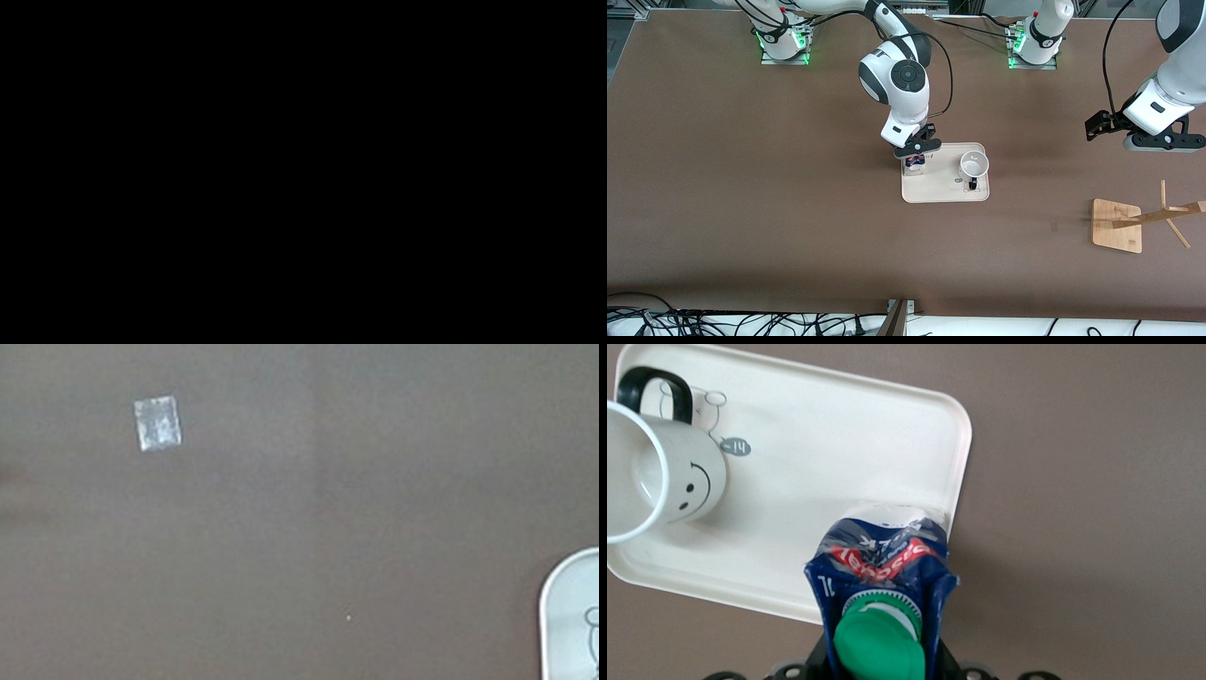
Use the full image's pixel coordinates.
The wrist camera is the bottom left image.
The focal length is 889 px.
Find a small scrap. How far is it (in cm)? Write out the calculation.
Position in the image: (159, 425)
Endpoints: (153, 397), (162, 450)
Size in the image = √((162 - 153)² + (450 - 397)²) = 54 px
Actual size ≈ 3.2 cm
Depth = focal length × actual size / size in the image = 889 × 3.2 / 54 = 52.7 cm
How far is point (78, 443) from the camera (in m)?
0.531
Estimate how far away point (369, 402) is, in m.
0.520
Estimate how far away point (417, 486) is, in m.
0.524
